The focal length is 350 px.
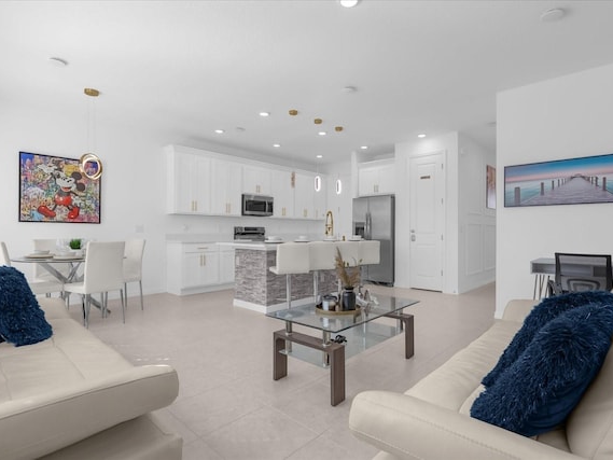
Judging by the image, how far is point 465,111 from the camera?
16.0 feet

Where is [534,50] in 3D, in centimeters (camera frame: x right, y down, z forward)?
(212, -167, 324)

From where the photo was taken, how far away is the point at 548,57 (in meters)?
3.38

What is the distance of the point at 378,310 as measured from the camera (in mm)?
2784

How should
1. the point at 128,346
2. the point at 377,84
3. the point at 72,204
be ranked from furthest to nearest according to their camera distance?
the point at 72,204 → the point at 377,84 → the point at 128,346

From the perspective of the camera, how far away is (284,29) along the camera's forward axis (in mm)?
2980

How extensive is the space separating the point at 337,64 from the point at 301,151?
385 cm

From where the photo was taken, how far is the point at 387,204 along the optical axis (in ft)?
22.3

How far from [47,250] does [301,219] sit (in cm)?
491

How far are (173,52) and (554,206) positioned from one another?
428 cm

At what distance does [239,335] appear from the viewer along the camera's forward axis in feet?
11.9

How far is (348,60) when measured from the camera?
137 inches

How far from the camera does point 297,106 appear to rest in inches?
186

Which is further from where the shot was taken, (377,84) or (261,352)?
(377,84)

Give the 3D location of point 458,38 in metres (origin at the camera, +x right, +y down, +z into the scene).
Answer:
(1.32, -1.67, 3.05)

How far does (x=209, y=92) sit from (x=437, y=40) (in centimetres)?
260

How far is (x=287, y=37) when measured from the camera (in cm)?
308

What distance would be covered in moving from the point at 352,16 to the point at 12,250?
4954 mm

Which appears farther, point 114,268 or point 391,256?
point 391,256

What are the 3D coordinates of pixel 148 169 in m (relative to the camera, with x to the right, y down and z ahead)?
(-2.60, -0.99, 5.89)

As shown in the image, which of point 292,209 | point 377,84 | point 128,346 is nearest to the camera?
point 128,346

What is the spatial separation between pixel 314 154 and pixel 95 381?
6978 millimetres

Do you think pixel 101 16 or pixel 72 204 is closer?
pixel 101 16
